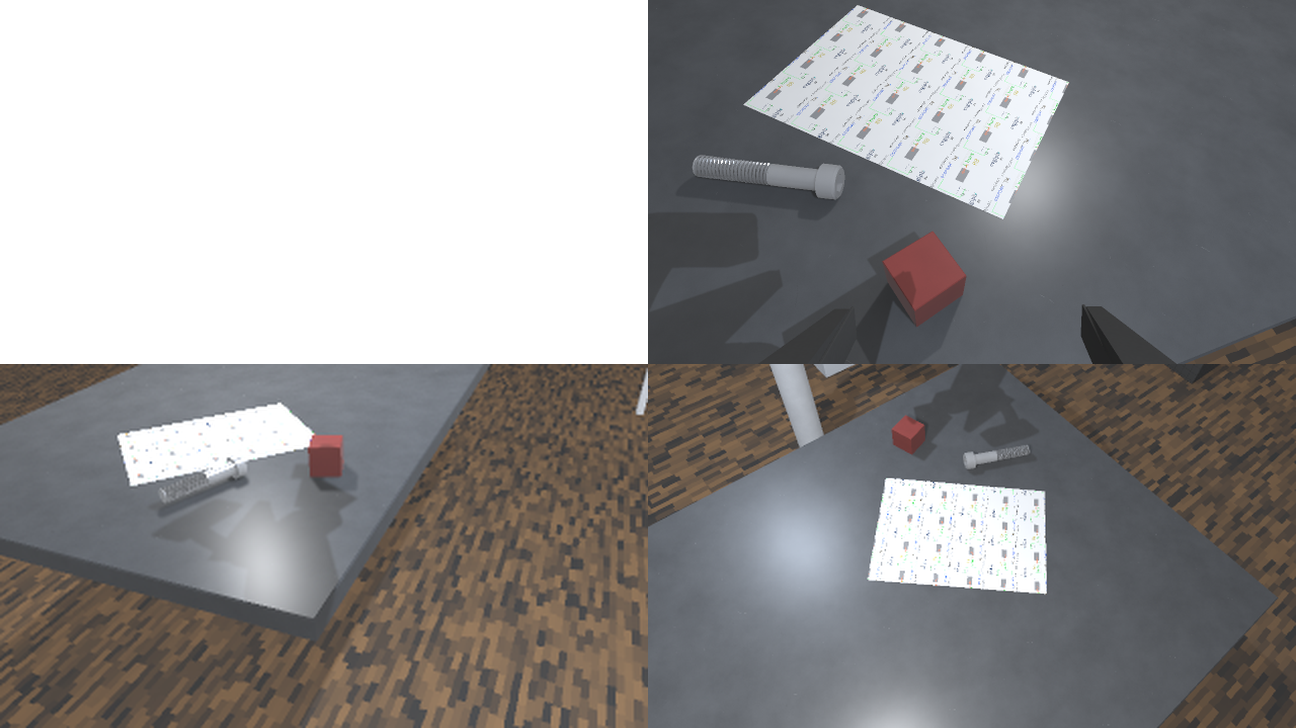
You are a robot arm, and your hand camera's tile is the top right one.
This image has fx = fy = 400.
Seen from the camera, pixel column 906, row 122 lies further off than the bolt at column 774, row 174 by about 7.7 centimetres.
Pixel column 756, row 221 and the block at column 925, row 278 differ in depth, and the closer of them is the block at column 925, row 278.
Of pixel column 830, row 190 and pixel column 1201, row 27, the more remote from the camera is pixel column 1201, row 27.
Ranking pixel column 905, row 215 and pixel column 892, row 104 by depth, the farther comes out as pixel column 892, row 104.
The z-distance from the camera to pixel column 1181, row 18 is 57.8 centimetres.
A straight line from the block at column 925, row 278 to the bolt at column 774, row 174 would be 16.9 centimetres long.
